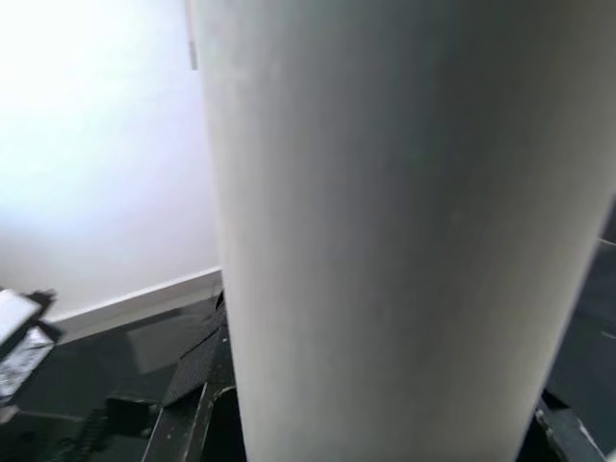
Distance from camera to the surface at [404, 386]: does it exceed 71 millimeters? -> No.
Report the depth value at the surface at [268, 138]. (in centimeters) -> 4.6
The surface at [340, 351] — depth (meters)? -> 0.053
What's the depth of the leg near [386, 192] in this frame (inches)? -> 1.7
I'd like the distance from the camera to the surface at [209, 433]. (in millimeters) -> 59
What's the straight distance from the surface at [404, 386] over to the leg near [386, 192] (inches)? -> 1.1
